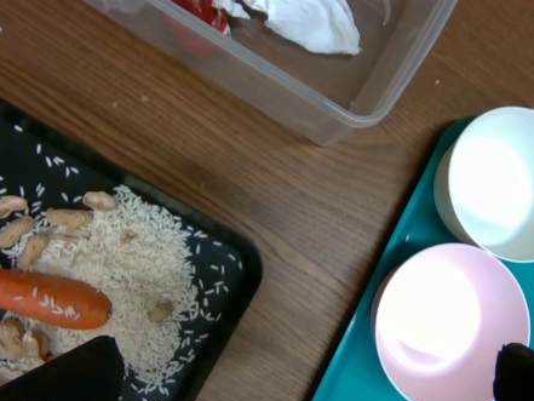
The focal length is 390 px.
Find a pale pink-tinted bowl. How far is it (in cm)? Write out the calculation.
Position in the image: (445, 381)
Opposite edges: (405, 396), (490, 255)
Apparent span = √((490 − 405)² + (396 − 255)²) = 165 px
Actual span ≈ 12.1 cm
Distance = focal length × actual span ÷ apparent span = 390 × 12.1 ÷ 165 = 28.6 cm
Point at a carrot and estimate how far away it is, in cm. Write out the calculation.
Position in the image: (19, 291)
Opposite edges: (10, 309), (19, 271)
Apparent span = √((19 − 10)² + (309 − 271)²) = 39 px
Actual span ≈ 2.4 cm
Distance = focal length × actual span ÷ apparent span = 390 × 2.4 ÷ 39 = 24.0 cm
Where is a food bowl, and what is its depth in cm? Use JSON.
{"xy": [511, 173], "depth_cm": 34.7}
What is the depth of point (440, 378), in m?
0.31
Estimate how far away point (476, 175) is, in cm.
34.3
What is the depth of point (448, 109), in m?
0.35
